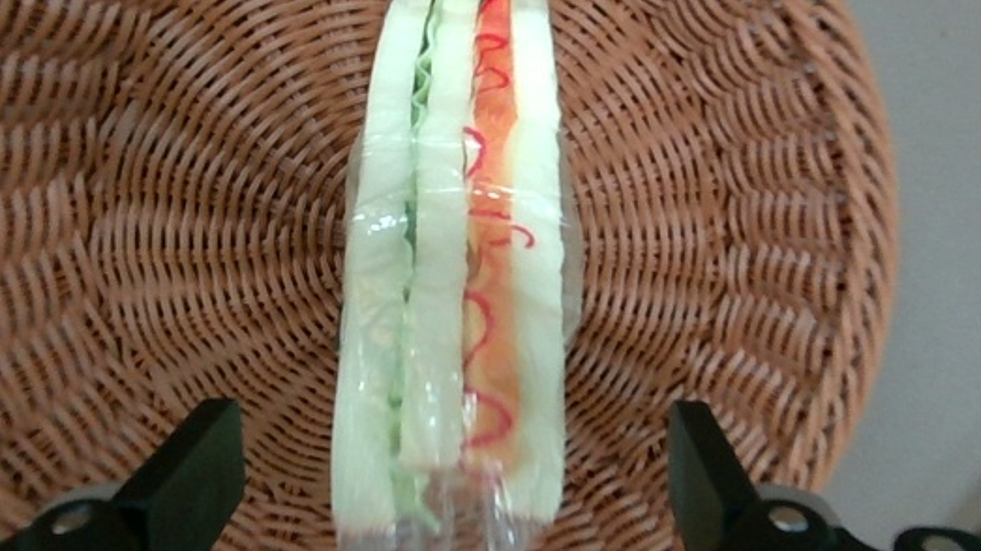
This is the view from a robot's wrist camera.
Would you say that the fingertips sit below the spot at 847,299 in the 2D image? Yes
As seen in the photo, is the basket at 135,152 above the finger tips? Yes
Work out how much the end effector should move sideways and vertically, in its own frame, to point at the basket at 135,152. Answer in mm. Left 115 mm and up 48 mm
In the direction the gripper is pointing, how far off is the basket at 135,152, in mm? 89 mm
